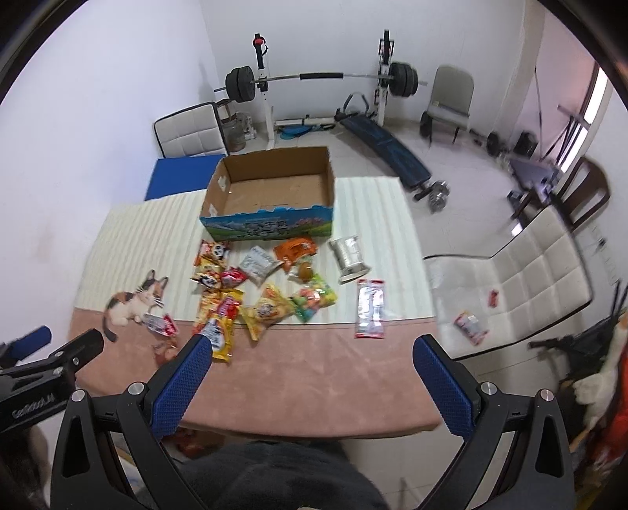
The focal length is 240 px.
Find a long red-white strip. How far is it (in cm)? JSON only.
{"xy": [371, 308], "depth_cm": 52.2}
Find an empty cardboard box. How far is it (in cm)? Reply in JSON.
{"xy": [271, 192], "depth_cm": 69.5}
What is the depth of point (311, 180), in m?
0.711
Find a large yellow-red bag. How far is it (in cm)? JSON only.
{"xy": [218, 318], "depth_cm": 48.9}
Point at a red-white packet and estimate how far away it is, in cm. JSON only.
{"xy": [161, 324], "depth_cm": 50.1}
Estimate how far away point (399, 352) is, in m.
0.468
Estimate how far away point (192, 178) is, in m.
1.070
